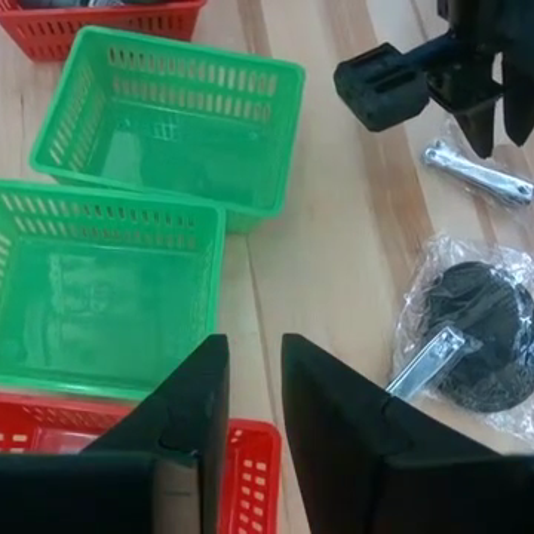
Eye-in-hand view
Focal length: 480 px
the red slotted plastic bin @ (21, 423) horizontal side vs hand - left
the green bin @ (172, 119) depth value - 36 cm
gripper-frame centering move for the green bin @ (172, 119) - 4 cm left, then 4 cm up
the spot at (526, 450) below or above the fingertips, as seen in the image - below
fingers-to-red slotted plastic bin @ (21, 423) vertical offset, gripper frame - 12 cm down
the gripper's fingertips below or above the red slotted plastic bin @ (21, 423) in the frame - above
